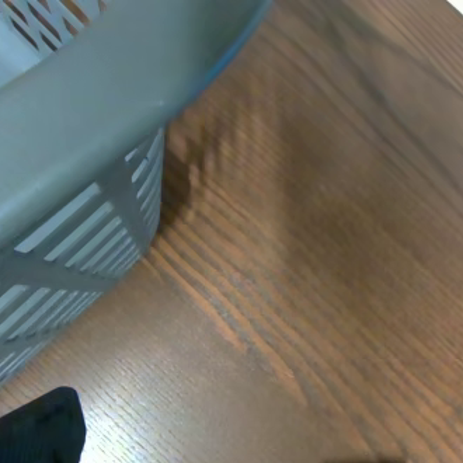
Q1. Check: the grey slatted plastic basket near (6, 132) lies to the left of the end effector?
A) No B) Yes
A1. B

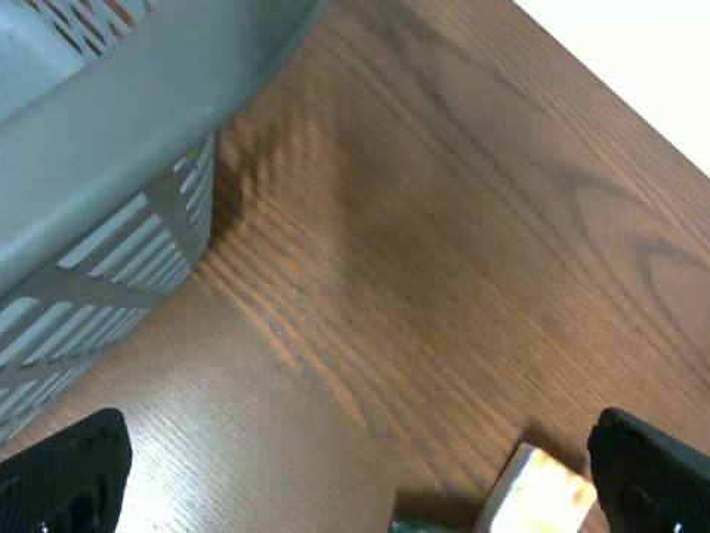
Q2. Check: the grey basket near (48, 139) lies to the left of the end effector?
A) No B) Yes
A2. B

